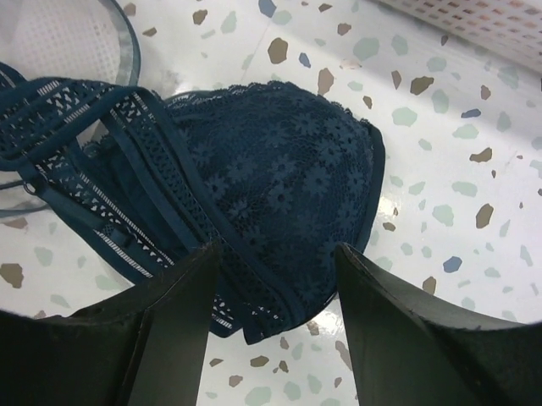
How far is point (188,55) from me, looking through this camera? about 23.6 cm
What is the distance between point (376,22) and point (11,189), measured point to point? about 28.8 cm
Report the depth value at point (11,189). about 23.0 cm
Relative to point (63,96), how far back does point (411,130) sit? about 9.0 cm
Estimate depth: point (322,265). about 17.3 cm
